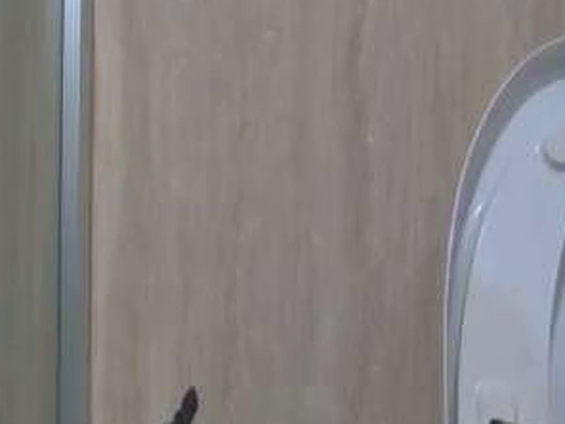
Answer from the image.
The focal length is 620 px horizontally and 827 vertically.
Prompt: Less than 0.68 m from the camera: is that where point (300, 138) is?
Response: no

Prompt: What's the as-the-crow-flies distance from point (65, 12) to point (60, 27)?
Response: 0.016 m

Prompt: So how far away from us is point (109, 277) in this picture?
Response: 0.854 m

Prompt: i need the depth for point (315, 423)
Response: 0.858 m

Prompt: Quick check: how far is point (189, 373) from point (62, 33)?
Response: 0.364 m

